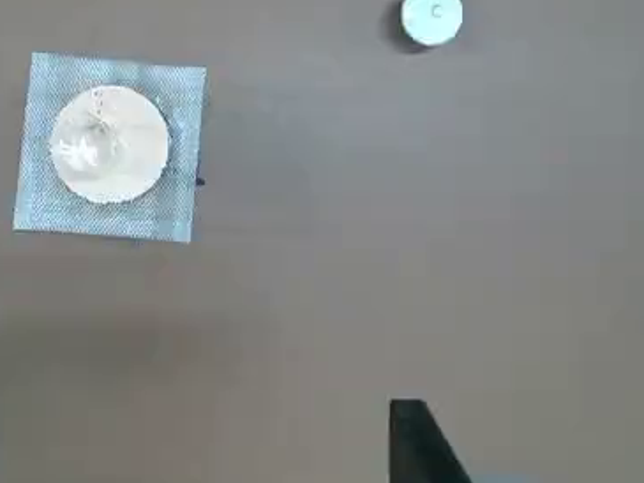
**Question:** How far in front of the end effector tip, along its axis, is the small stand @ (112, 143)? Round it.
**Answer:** 33 cm.

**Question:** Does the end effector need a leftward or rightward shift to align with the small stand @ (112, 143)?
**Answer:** Left.

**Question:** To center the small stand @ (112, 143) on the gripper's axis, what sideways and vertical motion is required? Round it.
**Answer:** Left by 8 cm and up by 3 cm.

